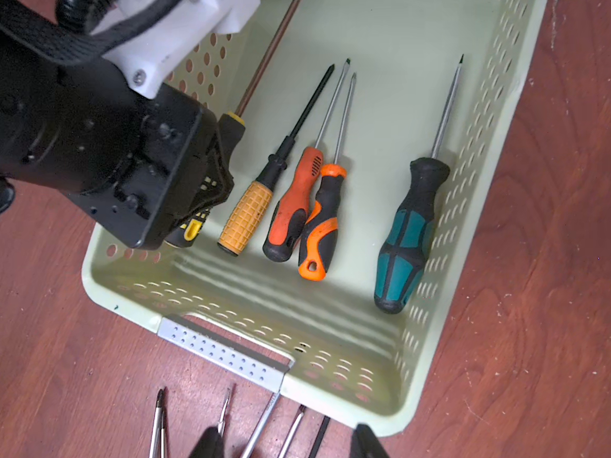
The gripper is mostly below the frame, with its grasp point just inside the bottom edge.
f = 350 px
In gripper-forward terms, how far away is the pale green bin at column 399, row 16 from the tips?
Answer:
25.9 centimeters.
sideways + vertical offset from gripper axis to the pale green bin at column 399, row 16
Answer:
Right 9.1 centimeters, up 11.2 centimeters.
